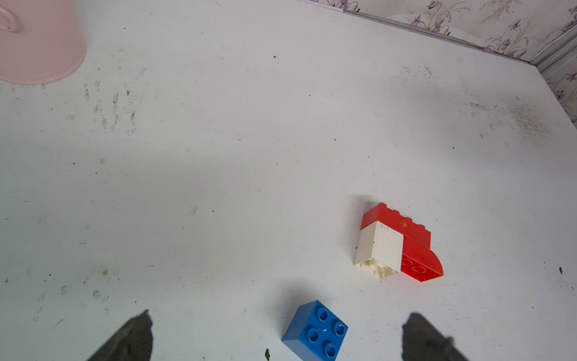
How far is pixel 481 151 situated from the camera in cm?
49.1

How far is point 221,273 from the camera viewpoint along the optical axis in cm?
27.5

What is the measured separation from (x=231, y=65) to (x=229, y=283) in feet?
0.806

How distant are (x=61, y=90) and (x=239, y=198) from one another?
0.200 metres

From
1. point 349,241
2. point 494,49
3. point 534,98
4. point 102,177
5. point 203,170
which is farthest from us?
point 494,49

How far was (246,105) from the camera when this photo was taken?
363mm

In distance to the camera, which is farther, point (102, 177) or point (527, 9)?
point (527, 9)

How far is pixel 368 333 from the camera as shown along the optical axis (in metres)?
0.302

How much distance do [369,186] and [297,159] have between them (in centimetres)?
9.5

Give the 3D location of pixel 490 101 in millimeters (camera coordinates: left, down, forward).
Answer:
(-368, -137, 568)

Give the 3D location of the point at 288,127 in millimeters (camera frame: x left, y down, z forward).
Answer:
(1, -61, 372)

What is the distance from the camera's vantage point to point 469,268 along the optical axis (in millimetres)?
381

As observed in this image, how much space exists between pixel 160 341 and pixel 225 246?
84 millimetres

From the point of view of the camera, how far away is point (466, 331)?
341mm

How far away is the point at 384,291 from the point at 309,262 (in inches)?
3.36

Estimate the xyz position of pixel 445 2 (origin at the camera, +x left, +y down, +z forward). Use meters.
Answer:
(-0.314, -0.334, 0.604)

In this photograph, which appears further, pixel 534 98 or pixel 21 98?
pixel 534 98

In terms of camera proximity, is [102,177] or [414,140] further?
[414,140]

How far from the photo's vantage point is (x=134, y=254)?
0.256 meters

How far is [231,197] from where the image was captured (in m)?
0.308

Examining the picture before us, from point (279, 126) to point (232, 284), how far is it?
176mm

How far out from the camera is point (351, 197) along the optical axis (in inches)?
14.21

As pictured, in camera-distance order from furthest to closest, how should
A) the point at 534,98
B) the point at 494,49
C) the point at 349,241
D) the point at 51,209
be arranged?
the point at 494,49 → the point at 534,98 → the point at 349,241 → the point at 51,209
